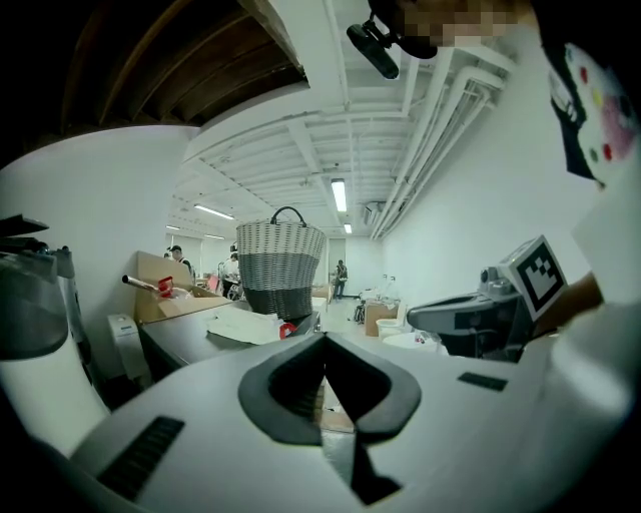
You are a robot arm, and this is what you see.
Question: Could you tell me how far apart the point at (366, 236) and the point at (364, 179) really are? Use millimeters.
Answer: 2289 millimeters

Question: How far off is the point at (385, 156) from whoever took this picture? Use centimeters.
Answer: 176.7 centimeters

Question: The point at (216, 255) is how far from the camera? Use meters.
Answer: 4.343 meters

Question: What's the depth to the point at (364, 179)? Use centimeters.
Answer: 243.0 centimeters

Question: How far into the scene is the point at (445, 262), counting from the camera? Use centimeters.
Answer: 146.8 centimeters

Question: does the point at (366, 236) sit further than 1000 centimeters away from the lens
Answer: no

